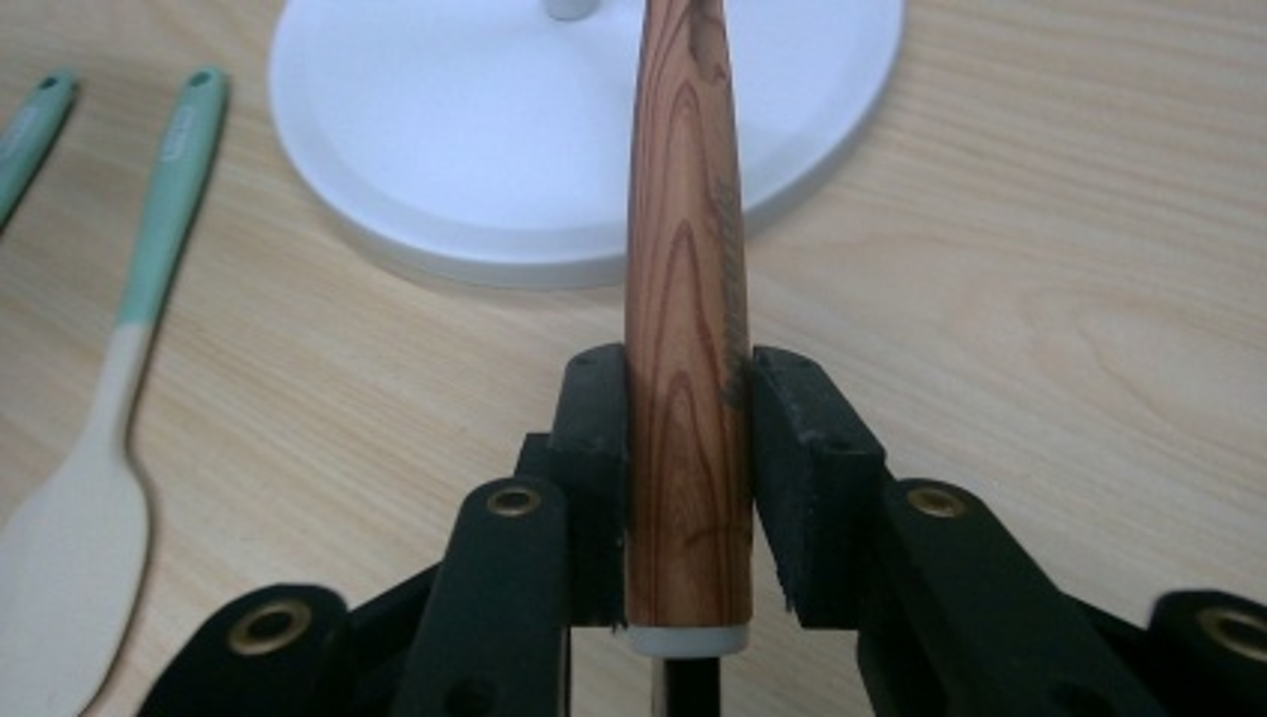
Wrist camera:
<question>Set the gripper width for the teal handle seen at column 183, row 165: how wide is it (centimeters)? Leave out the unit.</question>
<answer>1.5</answer>
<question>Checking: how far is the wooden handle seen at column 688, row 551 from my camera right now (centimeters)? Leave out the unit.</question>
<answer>8.2</answer>
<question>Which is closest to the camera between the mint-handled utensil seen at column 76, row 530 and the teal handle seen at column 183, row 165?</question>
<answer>mint-handled utensil</answer>
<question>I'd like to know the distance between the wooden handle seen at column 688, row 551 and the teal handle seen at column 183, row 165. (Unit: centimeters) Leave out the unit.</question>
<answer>21.5</answer>
